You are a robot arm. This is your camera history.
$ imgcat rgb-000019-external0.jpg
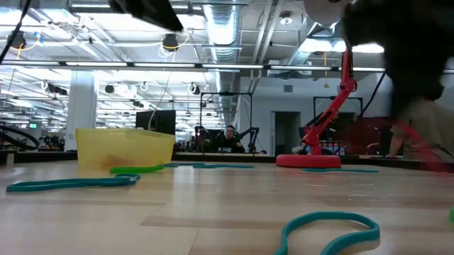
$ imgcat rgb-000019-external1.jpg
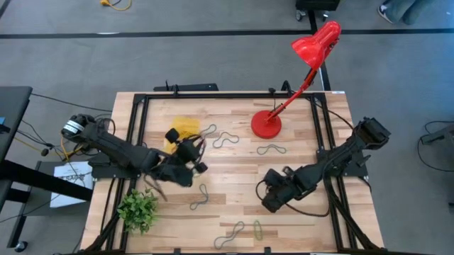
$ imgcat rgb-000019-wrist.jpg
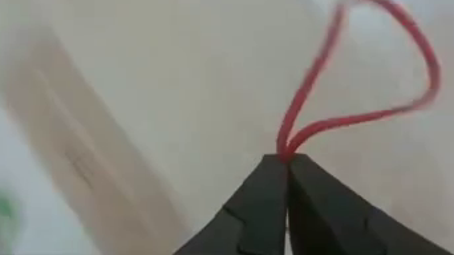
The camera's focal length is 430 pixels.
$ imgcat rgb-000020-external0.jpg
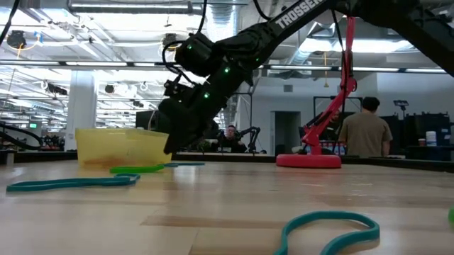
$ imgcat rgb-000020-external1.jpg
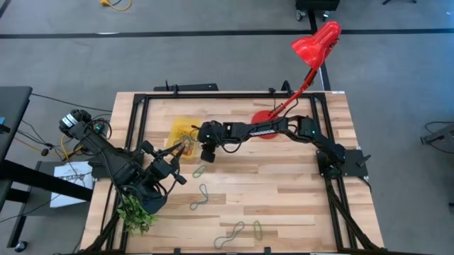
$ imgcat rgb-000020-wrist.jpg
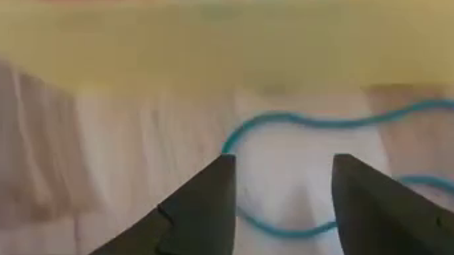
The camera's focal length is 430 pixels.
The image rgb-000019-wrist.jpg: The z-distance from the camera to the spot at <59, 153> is 192 mm.
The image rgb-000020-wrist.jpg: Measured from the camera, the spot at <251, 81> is 134 mm away.
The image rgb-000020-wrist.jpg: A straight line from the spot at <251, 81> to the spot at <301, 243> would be 51 mm long.
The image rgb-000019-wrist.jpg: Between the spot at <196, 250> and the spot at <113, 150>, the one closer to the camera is the spot at <196, 250>.
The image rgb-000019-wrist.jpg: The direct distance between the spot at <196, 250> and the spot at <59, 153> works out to 147 mm.
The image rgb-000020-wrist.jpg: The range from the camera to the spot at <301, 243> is 131 mm.
